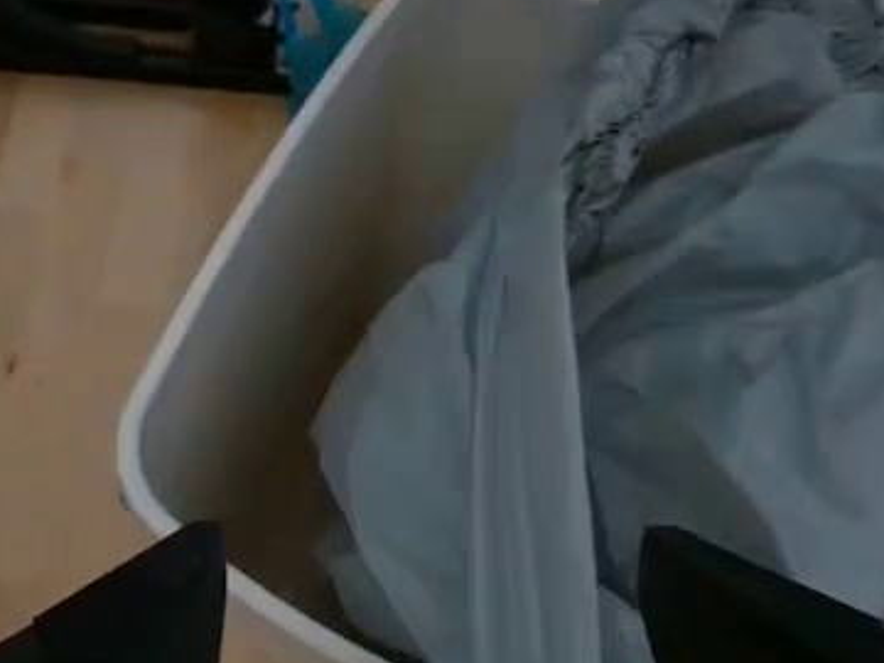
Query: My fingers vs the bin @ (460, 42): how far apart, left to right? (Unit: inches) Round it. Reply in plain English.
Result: In the left-right direction, the bin @ (460, 42) is displaced from the claw by 1 in right.
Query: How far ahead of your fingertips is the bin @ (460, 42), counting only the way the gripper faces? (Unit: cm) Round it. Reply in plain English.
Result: Counting only the direction the gripper points, the bin @ (460, 42) is ahead of the jaw tips by 20 cm.
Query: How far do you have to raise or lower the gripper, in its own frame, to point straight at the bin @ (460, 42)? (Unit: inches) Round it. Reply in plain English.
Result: The TCP, moving up or down in the gripper's frame to center on the bin @ (460, 42), needs to go 3 in up.
